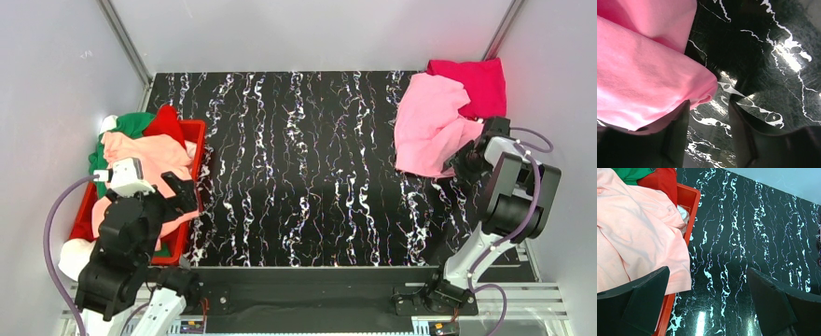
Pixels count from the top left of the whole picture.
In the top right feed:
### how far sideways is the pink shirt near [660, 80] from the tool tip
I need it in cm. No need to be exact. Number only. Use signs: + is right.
-4

